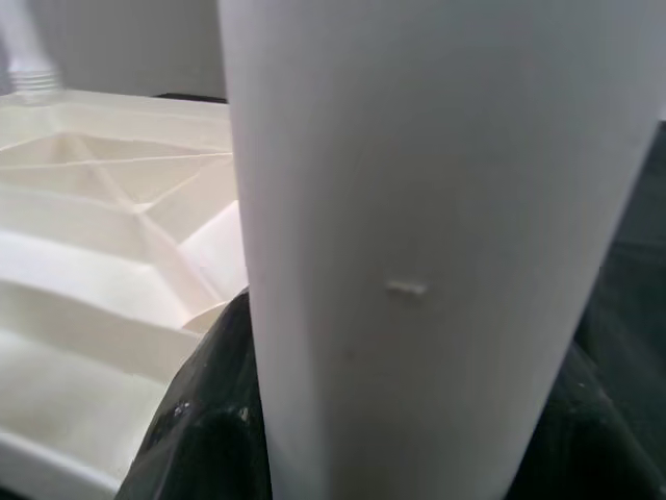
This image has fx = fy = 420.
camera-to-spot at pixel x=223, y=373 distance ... 6.0cm
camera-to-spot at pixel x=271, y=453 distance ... 6.2cm
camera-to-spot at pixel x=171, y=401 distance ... 6.0cm
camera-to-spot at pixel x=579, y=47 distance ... 4.3cm
